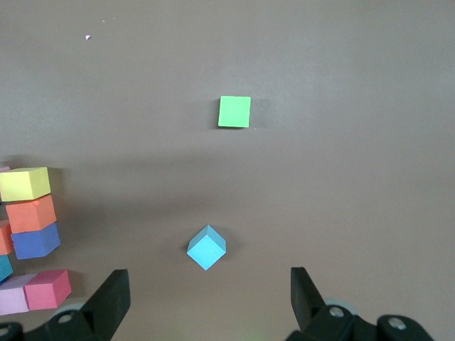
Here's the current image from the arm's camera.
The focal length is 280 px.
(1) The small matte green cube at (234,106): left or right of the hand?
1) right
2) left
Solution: 1) right
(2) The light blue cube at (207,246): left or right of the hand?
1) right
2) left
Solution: 2) left
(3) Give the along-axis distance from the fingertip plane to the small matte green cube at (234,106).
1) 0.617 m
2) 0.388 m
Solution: 2) 0.388 m
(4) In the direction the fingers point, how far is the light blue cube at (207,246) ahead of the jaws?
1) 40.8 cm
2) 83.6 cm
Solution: 1) 40.8 cm
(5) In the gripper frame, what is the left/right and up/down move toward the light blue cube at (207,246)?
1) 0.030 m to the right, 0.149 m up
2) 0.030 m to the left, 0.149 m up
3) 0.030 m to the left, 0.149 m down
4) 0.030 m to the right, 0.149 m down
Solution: 3) 0.030 m to the left, 0.149 m down
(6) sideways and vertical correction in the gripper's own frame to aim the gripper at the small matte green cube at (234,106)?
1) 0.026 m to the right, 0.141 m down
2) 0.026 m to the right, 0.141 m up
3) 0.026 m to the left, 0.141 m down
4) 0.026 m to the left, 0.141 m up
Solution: 2) 0.026 m to the right, 0.141 m up
